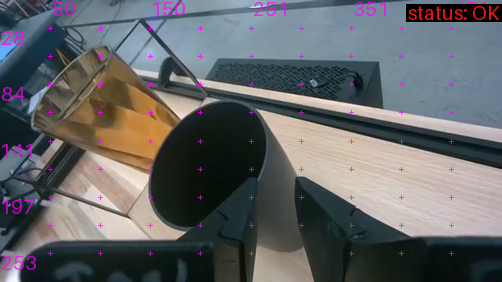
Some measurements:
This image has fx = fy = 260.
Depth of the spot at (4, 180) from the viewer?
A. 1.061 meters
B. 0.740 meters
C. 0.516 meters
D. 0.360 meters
C

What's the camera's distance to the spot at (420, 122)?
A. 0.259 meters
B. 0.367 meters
A

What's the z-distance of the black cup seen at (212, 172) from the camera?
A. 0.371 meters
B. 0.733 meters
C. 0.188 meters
C

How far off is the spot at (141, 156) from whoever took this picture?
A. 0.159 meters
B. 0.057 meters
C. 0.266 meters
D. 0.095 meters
C

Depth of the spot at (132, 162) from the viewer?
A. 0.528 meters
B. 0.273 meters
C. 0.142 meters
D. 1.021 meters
B

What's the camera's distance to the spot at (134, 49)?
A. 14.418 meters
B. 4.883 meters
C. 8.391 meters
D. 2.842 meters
D

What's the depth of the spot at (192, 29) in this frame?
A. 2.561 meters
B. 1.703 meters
A

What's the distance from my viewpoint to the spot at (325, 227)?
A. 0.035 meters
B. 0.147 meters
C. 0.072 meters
C

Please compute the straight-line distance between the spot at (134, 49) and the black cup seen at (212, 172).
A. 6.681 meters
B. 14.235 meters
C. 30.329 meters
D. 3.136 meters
D

